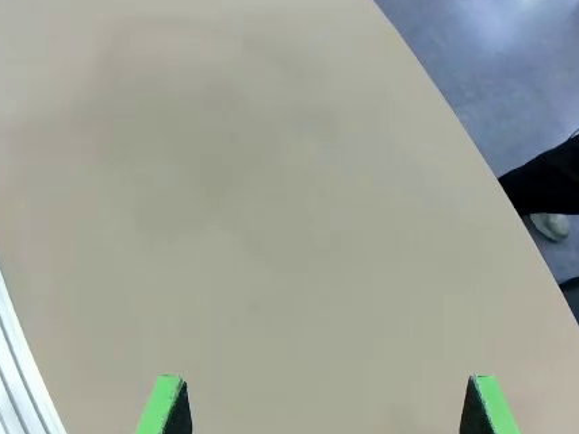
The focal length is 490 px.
**Question:** What's the distance from my viewpoint to the spot at column 410, row 198?
**Answer:** 22.8 inches

**Question:** From the viewpoint of this shot, is the spot at column 196, row 354 under 30 inches away?
**Answer:** Yes

**Question:** Give me the direct distance from the spot at column 382, row 57 to the spot at column 196, row 354.
**Answer:** 18.1 inches

**Question:** What's the distance to the spot at column 168, row 191 from the camera position?
**Answer:** 21.4 inches

**Question:** More than 16 inches between the camera and the spot at column 382, row 57?
**Answer:** Yes

**Question:** I want to know how far the spot at column 498, row 288 is from the camera.
**Answer:** 21.8 inches

